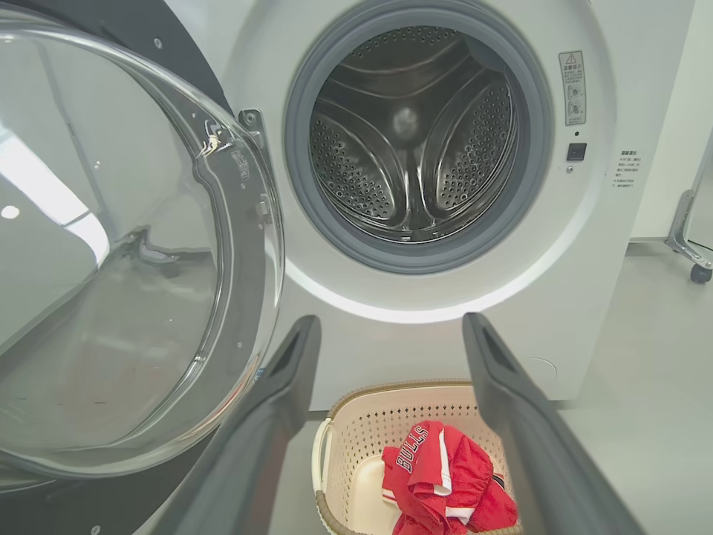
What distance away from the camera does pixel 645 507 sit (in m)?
0.449

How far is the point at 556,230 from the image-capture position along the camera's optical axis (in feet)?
1.460

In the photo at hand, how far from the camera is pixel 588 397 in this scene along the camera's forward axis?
23.98 inches

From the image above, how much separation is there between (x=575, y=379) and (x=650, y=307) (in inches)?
18.15

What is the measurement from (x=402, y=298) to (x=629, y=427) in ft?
1.427

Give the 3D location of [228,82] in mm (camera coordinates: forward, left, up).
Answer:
(381, 132, 191)

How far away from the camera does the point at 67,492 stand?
8.93 inches

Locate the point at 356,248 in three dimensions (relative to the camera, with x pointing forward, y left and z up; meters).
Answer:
(0.485, -0.001, 0.024)

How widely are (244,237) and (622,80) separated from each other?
40.5 centimetres

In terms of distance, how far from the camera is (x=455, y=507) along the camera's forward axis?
391 mm

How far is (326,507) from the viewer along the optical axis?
1.193ft

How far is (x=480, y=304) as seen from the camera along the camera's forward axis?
0.497m

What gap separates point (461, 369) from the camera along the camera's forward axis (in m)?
0.551

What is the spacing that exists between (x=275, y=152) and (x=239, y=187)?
0.139m

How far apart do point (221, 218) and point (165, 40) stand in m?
0.141

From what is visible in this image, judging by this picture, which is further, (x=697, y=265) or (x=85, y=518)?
(x=697, y=265)

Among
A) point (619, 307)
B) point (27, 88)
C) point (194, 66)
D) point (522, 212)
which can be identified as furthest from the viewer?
point (619, 307)

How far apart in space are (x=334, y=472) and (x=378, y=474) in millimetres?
88

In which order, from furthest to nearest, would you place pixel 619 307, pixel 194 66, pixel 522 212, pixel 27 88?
pixel 619 307
pixel 522 212
pixel 194 66
pixel 27 88

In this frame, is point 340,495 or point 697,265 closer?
point 340,495

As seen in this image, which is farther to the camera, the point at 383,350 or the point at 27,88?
the point at 383,350

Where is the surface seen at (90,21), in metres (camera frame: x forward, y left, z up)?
(0.224, 0.163, 0.151)

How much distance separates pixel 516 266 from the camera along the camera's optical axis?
475 millimetres
